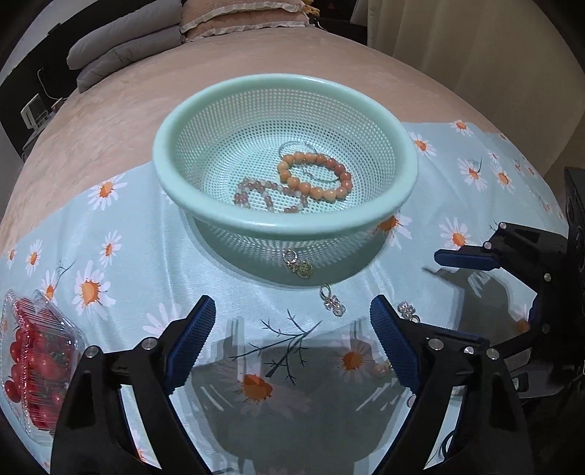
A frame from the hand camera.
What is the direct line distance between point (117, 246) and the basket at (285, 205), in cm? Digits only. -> 17.2
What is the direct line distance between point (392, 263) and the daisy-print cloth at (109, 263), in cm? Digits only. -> 26.5
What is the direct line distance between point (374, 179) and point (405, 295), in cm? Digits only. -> 10.9
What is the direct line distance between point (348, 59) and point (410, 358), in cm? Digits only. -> 66.9
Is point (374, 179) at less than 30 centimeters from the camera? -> yes
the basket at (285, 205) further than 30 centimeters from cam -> no
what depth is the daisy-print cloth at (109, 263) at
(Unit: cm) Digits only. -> 16.4
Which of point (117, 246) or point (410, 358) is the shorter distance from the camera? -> point (410, 358)
